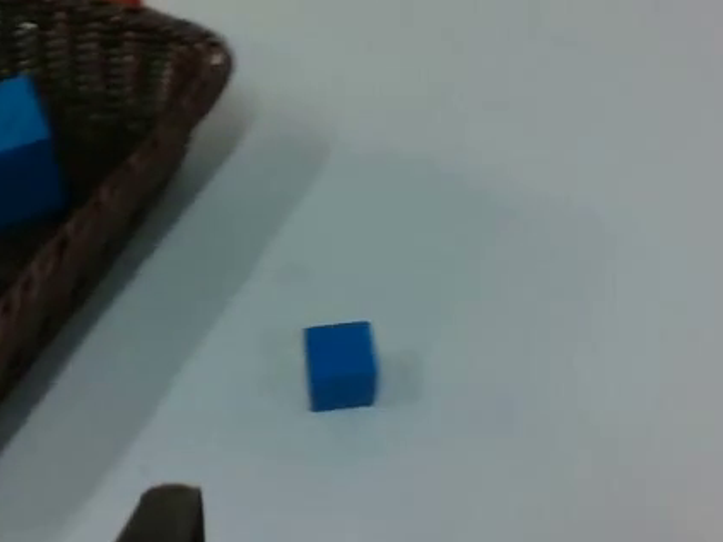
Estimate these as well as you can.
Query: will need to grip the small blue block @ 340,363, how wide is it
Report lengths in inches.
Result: I'd put it at 1.2 in.
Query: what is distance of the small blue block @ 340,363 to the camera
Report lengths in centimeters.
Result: The small blue block @ 340,363 sits about 44.0 cm away.
